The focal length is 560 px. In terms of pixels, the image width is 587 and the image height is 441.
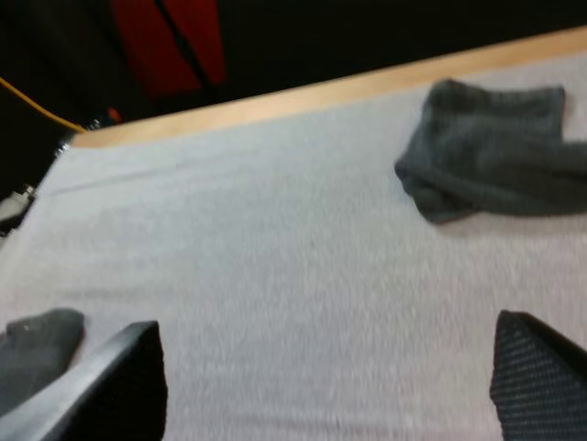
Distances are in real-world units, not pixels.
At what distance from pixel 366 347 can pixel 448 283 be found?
99 mm

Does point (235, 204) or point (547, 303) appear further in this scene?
point (235, 204)

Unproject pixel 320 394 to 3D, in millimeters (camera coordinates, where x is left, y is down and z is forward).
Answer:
(-18, 145, 494)

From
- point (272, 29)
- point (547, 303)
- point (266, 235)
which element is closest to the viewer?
point (547, 303)

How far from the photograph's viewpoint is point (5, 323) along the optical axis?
2.456 ft

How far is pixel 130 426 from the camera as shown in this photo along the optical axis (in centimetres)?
9.4

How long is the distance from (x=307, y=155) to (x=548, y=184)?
0.305 m

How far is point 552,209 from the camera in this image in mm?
525

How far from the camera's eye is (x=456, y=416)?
44.0 cm

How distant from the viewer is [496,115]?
1.984 feet

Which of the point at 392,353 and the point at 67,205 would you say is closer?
the point at 392,353

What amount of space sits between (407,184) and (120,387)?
0.510 m

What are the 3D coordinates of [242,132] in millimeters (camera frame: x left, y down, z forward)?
(84, -142, 818)

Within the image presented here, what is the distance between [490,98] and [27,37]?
108.2 centimetres

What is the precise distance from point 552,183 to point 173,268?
0.438 m

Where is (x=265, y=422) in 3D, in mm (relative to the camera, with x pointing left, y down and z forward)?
(30, 171, 498)

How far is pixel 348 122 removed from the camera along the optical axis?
0.735m

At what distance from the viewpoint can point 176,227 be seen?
2.456 ft

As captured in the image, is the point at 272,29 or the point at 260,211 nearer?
the point at 260,211

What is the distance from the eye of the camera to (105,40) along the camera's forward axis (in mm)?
1377

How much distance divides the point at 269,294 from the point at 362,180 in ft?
0.577

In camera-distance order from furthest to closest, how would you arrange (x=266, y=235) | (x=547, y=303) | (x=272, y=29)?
(x=272, y=29), (x=266, y=235), (x=547, y=303)

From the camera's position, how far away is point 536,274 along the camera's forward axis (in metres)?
0.499
